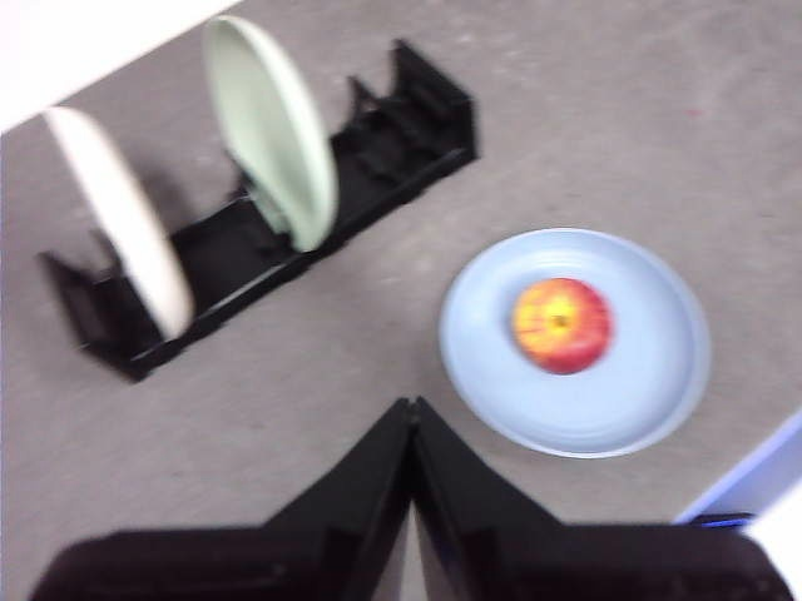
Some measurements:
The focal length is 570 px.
Operator: Which vertical line of a 3x3 composition grid lies closer to the blue plate at 608,410: right or left?
Robot: Right.
Operator: Which way should the apple at 560,316 slide to get closer to the centre of the photo, right or left?
Robot: Left.
Operator: If you stood where the camera is, facing the same way, which way, right or left, would you turn your head to look straight at the apple at 560,316?
Robot: Right.
